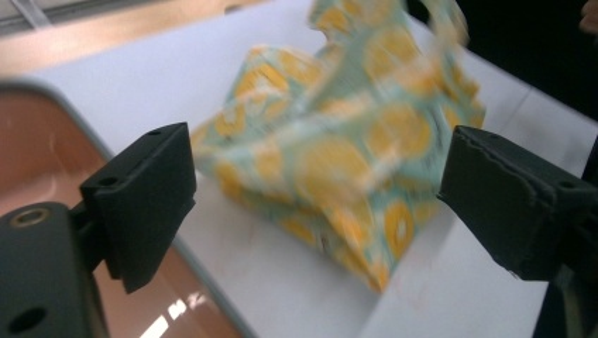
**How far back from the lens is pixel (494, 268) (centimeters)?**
27.5 cm from the camera.

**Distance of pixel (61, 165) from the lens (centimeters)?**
It's 23.8 cm away.

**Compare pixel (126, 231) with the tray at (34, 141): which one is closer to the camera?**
Looks like pixel (126, 231).

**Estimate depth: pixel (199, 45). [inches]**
About 15.1 in from the camera.

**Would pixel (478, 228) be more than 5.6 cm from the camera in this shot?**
yes

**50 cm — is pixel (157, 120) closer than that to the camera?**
yes

